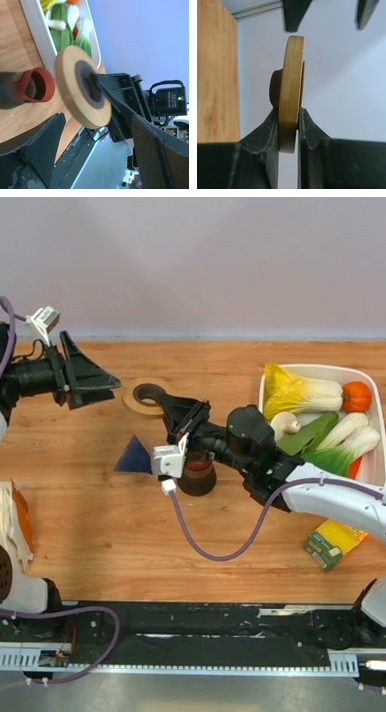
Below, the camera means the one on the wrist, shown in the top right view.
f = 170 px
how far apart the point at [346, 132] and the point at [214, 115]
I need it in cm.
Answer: 41.2 cm
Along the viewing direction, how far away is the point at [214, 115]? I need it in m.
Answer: 0.476 m
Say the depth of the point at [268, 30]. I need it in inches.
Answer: 27.5 in
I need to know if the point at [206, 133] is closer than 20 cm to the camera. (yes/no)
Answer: no
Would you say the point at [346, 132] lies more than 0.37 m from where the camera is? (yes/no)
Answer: yes
